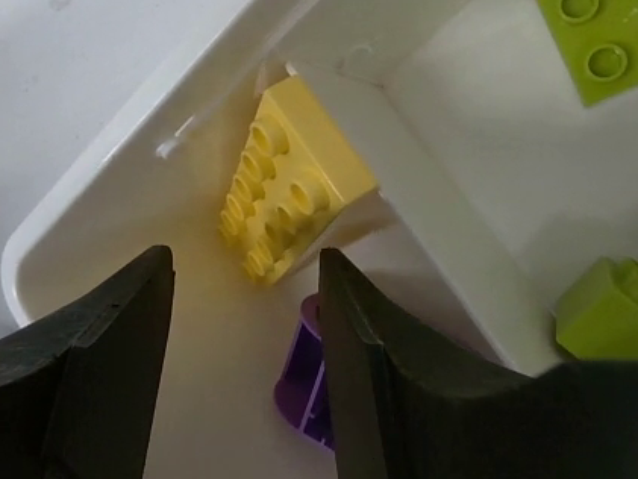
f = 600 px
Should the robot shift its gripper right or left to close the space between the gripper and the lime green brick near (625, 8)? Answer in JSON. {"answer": "right"}
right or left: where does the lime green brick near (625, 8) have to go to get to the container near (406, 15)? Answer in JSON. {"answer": "left"}
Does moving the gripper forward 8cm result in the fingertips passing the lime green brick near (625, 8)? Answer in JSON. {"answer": true}
